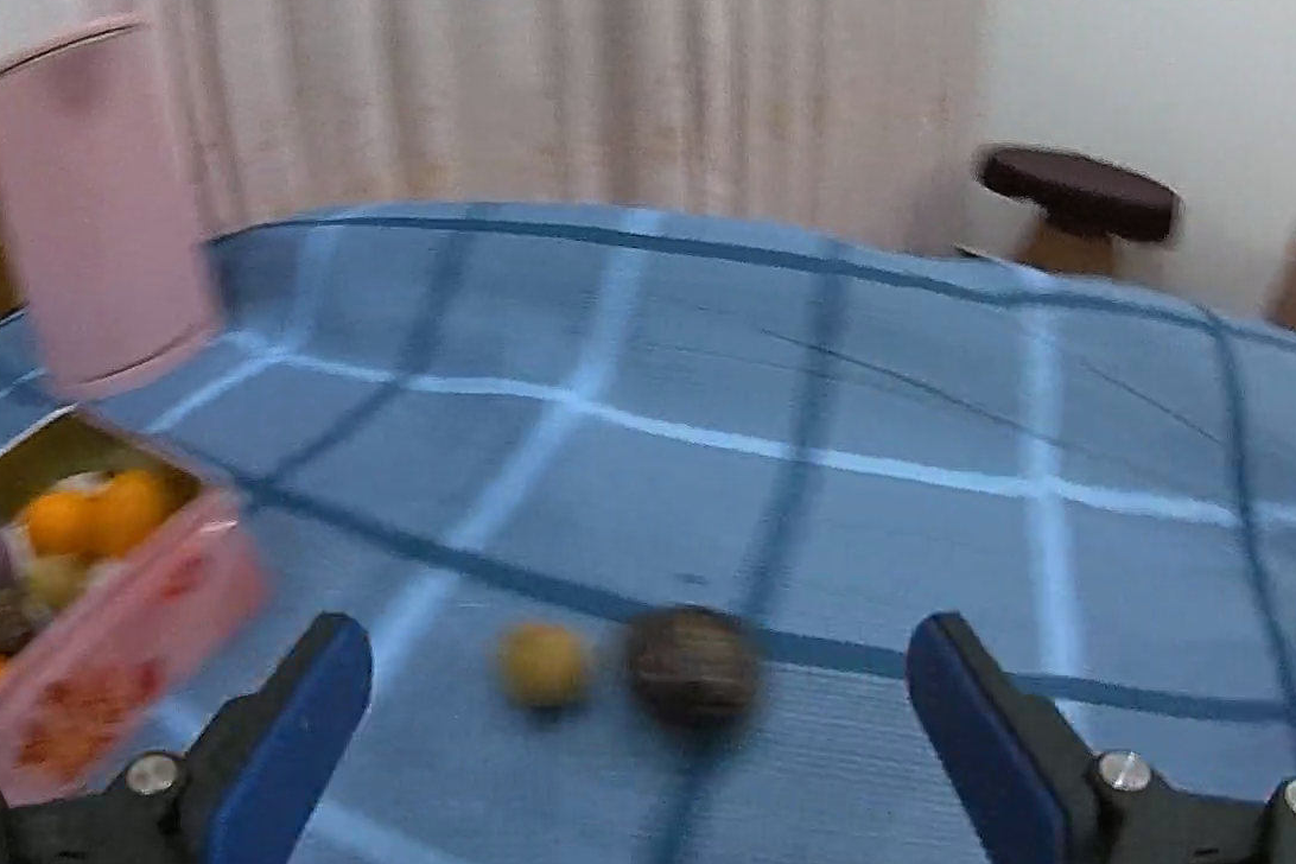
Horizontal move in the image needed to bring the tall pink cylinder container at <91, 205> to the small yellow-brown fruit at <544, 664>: right.
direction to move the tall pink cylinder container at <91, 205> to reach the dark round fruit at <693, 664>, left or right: right
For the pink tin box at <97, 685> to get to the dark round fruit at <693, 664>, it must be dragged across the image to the right.
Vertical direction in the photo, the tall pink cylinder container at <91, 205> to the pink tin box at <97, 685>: down.
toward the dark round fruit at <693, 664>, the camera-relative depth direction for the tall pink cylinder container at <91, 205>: closer
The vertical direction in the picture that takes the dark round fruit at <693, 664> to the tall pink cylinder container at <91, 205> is up.
